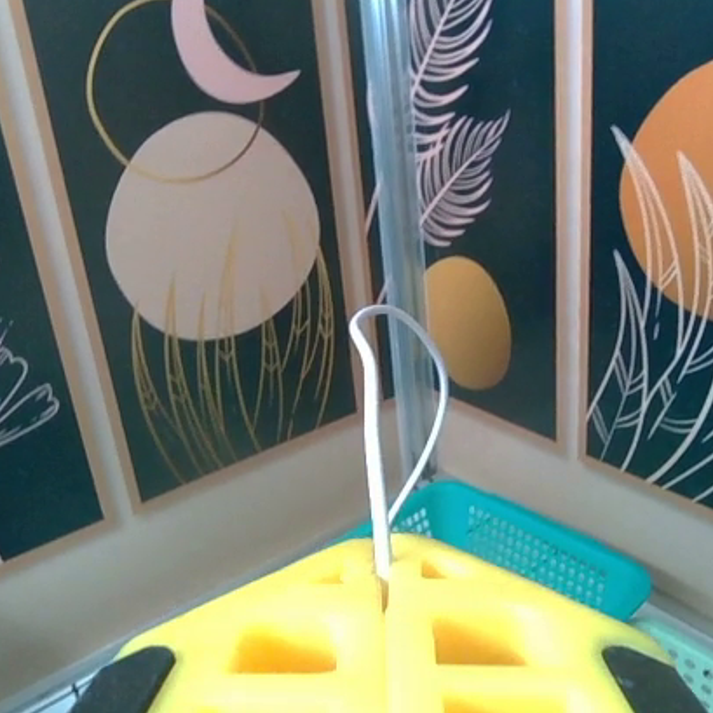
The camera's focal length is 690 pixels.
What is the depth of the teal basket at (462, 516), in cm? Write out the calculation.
Actual size ≈ 25.7 cm
Opposite edges: (409, 499), (649, 593)
Size in pixels = √((649 − 409)² + (593 − 499)²) = 258 px
Depth = focal length × actual size / size in pixels = 690 × 25.7 / 258 = 68.7 cm
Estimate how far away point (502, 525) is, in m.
0.721
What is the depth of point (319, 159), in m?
0.828
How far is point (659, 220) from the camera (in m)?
0.630
